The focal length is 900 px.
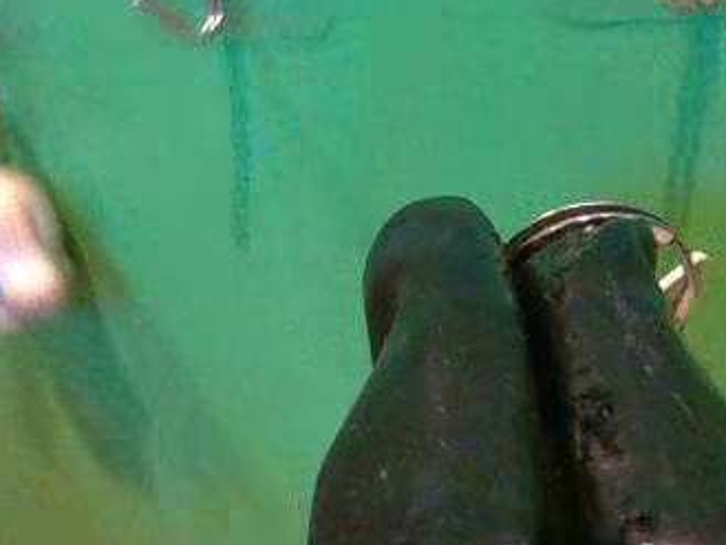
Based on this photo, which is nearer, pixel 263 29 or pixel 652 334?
pixel 652 334

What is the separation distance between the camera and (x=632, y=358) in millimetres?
69

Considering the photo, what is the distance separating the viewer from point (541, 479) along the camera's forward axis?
0.064m

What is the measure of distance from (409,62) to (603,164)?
0.040 m

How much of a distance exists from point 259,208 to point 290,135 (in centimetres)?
2.3

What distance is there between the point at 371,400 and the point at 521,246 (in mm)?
29

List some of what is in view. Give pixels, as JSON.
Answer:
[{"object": "metal key ring", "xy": [616, 226]}]

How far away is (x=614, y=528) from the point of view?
60mm

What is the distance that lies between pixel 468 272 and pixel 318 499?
25 millimetres

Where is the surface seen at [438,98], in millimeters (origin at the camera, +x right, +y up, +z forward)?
(14, 31, 156)

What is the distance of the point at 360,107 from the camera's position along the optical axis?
16.8 centimetres

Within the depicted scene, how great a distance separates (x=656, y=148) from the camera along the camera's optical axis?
0.441 feet

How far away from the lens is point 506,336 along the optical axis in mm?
73

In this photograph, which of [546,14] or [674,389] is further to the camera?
[546,14]

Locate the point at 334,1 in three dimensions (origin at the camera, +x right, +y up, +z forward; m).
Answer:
(-0.005, 0.050, 0.160)

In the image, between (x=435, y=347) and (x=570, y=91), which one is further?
(x=570, y=91)

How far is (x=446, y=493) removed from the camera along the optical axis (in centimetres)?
6.0

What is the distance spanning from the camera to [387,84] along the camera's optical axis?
162mm
